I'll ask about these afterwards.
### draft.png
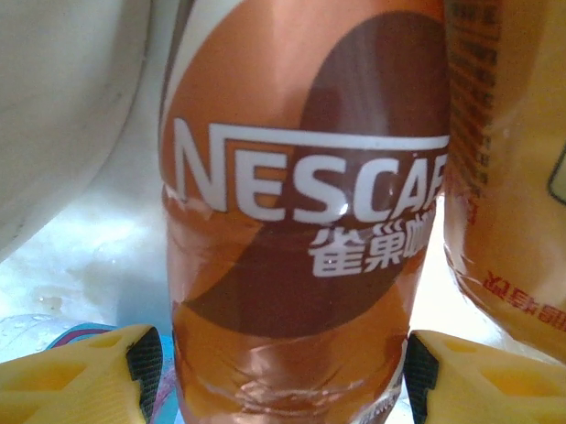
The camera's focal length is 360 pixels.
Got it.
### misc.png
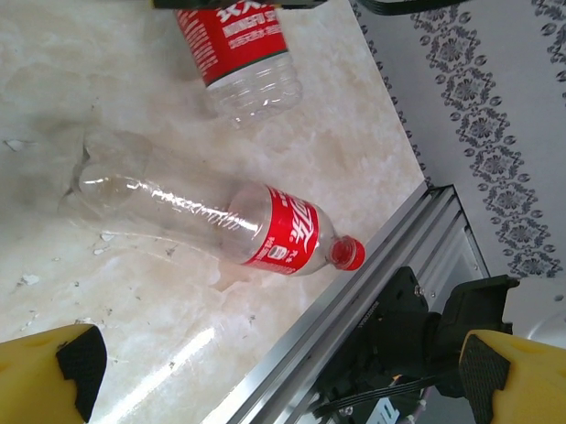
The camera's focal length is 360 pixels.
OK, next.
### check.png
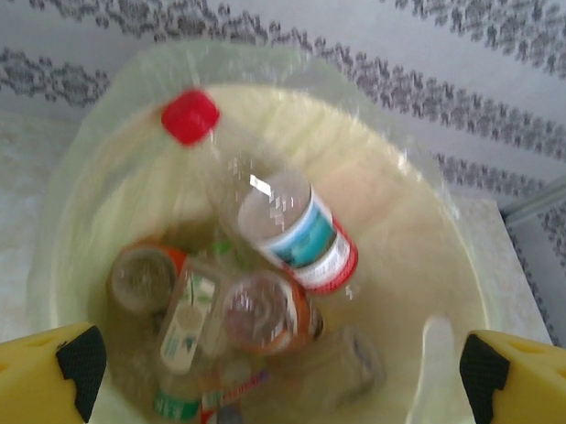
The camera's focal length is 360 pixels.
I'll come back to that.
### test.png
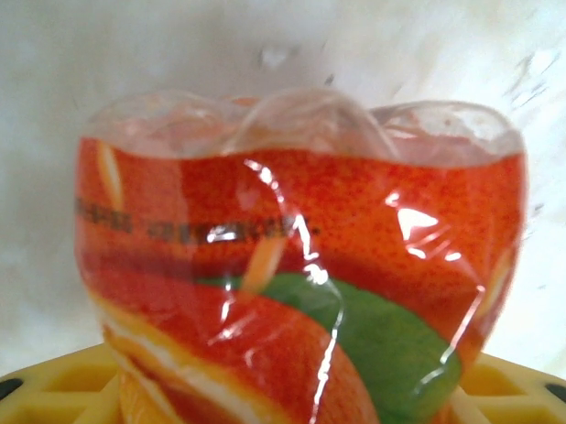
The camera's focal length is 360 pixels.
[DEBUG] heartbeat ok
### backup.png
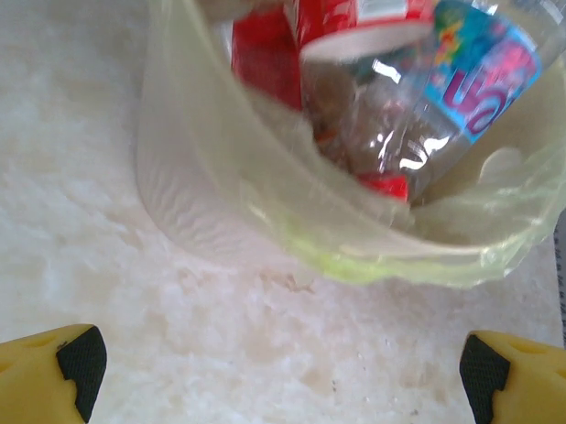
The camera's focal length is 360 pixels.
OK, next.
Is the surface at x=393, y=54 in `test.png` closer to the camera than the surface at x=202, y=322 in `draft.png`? no
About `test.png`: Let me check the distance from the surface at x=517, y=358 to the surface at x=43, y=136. about 17.9 cm
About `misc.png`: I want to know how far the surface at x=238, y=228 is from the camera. about 24.3 cm
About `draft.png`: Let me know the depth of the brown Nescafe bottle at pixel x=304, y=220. about 5.0 cm
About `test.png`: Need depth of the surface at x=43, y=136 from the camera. about 9.8 cm
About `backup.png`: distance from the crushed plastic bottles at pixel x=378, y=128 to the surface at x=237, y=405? about 33.5 cm
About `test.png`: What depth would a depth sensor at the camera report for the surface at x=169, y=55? about 9.7 cm
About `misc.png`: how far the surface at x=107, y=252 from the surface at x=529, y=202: about 56.2 cm
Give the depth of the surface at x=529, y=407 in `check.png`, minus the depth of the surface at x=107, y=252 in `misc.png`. -15.7 cm
